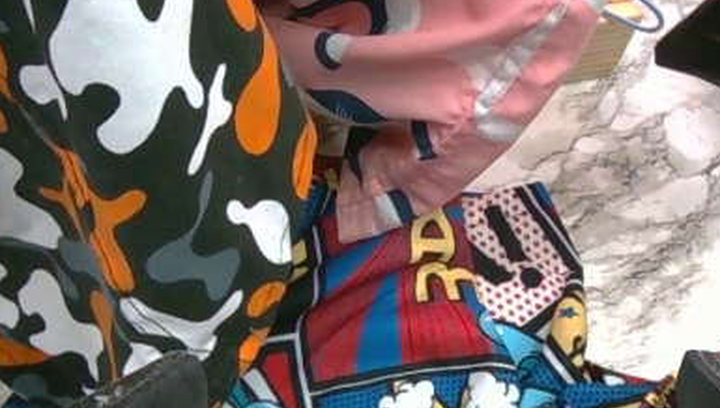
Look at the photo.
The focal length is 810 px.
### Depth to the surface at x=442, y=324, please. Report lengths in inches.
15.4 inches

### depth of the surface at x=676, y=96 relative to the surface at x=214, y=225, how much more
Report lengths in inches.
12.5 inches

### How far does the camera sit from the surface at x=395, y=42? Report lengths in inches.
12.9 inches

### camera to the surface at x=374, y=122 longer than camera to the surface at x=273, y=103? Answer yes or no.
yes

